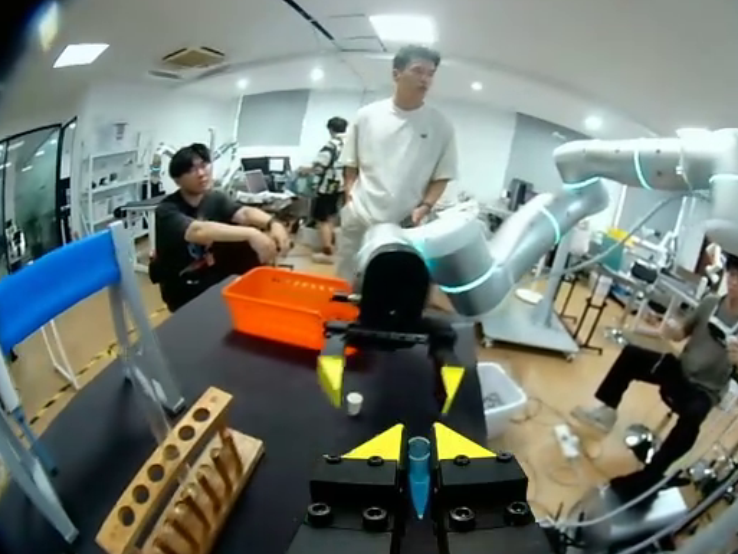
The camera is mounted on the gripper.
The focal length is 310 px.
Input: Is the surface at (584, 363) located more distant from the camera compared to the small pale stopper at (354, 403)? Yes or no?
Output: Yes
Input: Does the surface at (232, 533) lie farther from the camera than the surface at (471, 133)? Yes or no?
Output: No
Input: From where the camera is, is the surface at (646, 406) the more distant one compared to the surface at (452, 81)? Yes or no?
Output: No
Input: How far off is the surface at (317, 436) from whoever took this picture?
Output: 0.37 m
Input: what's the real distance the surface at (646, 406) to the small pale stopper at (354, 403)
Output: 2.34 m
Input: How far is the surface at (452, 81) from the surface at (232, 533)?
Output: 4.73 m
